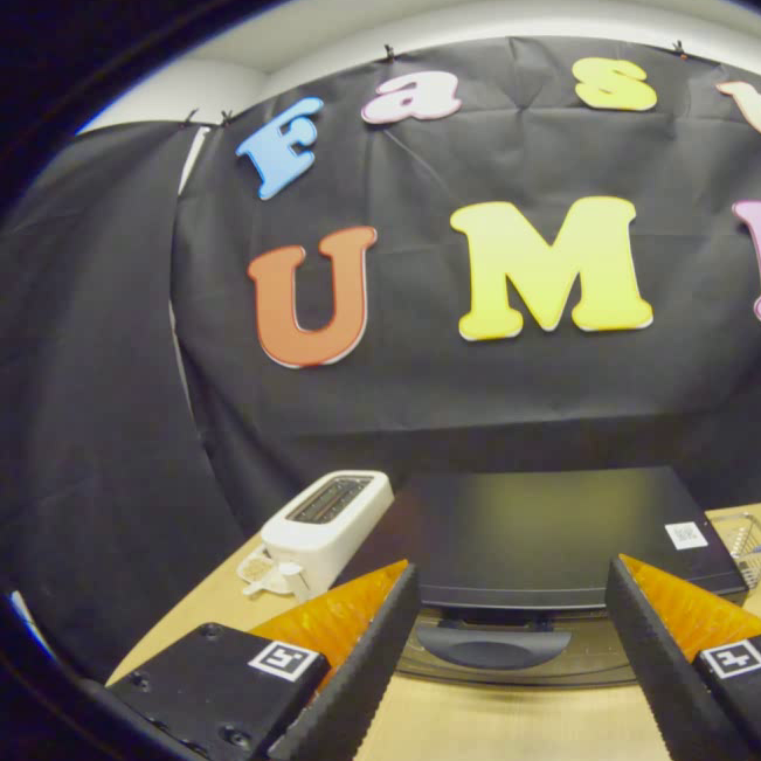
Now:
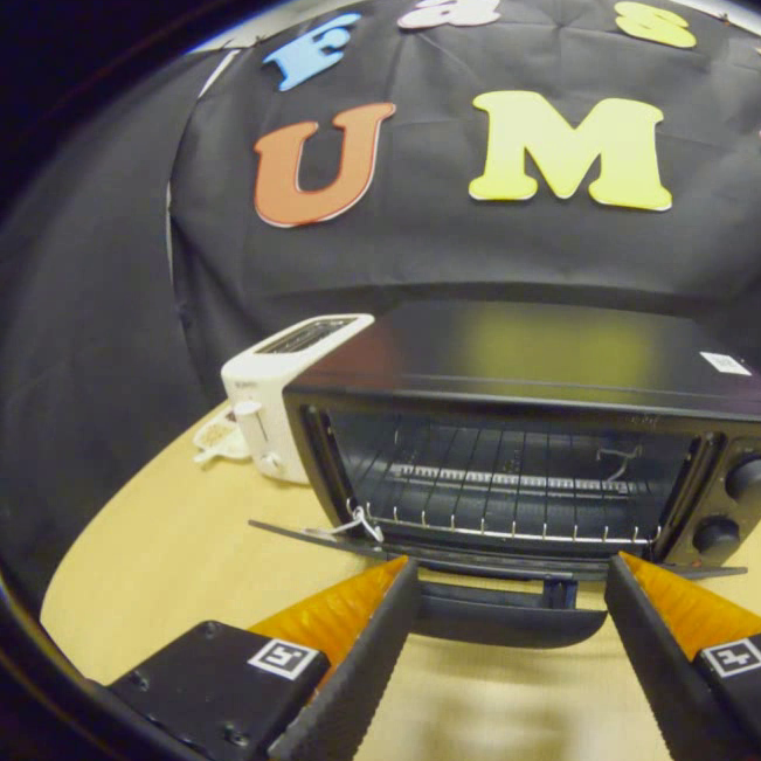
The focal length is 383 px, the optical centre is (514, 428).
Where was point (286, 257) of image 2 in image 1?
[298, 400]
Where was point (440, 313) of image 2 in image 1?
[446, 495]
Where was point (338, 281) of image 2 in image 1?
[349, 426]
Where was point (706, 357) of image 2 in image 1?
[670, 531]
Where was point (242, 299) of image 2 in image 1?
[261, 437]
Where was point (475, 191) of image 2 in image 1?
[465, 330]
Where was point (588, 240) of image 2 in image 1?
[576, 370]
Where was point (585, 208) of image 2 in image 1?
[570, 336]
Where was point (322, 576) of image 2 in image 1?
hidden
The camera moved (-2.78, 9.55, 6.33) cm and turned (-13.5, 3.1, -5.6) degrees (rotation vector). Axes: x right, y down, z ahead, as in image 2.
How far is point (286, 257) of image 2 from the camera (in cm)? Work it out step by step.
Match in image 1: (298, 400)
Lens distortion: too large to triangulate
Depth ≈ 53.5 cm
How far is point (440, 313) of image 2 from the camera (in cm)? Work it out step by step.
Match in image 1: (446, 495)
Lens distortion: too large to triangulate
Depth ≈ 31.7 cm
